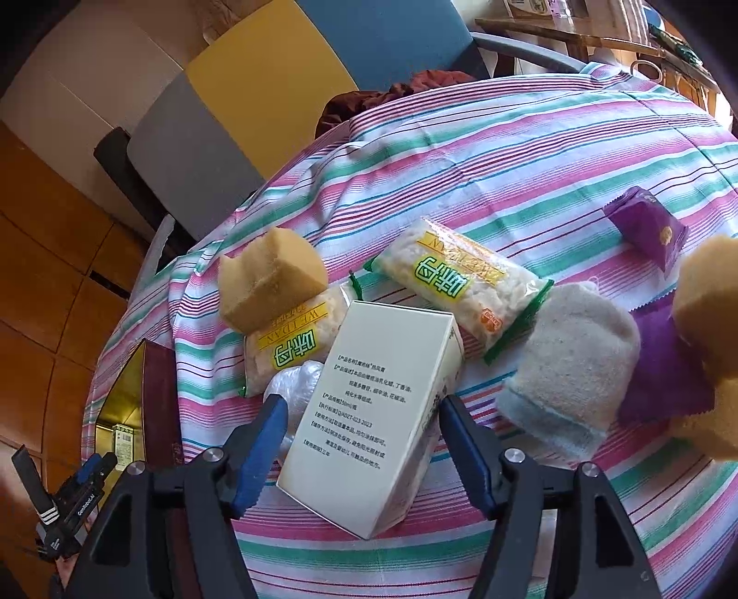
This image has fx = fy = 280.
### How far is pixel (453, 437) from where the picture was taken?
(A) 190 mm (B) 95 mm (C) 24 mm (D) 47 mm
(B)

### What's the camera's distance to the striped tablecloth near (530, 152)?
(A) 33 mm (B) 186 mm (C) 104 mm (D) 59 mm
(B)

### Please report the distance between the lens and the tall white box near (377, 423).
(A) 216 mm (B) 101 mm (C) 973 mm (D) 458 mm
(B)

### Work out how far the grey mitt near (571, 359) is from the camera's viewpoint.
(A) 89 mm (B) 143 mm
(A)

